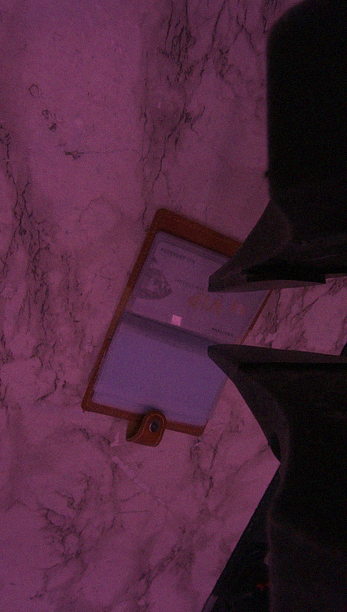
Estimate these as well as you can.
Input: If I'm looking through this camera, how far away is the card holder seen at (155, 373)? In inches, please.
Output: 9.2 in
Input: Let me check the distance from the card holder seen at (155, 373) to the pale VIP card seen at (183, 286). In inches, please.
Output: 2.7 in
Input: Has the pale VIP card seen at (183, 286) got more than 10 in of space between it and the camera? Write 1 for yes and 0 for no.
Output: 0
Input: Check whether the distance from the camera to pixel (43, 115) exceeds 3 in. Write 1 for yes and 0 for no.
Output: 1
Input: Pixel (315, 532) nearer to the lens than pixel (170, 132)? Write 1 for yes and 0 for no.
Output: 1
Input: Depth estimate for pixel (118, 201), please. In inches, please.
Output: 7.8 in
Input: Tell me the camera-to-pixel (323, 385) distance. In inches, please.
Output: 2.8 in
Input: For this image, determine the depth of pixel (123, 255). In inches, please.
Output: 8.4 in
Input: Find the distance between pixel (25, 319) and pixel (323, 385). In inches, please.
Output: 8.0 in
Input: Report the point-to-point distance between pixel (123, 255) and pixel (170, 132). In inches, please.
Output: 3.2 in
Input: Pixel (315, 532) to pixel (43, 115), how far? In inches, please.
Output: 8.4 in
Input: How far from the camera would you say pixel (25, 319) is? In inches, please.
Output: 8.6 in
